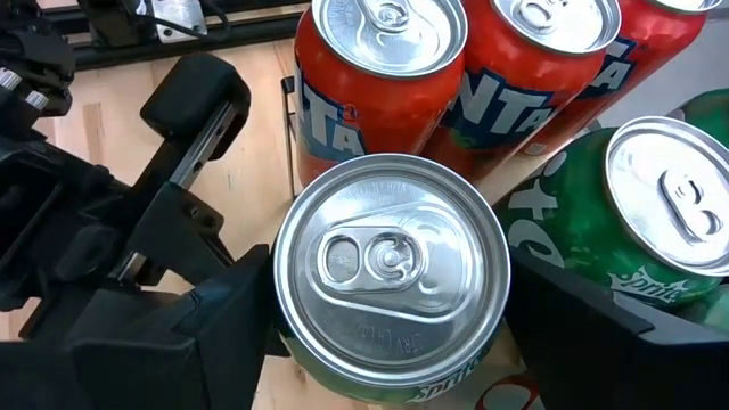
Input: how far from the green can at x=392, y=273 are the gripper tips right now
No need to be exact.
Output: The gap from the gripper tips to the green can at x=392, y=273 is around 21 mm.
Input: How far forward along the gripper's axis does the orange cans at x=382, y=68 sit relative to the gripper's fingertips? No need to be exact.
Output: The approach-axis offset between the TCP and the orange cans at x=382, y=68 is 30 mm.
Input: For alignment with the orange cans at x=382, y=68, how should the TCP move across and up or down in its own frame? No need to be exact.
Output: To line the gripper up with the orange cans at x=382, y=68 in its own frame, it should move 4 mm left and 54 mm up.
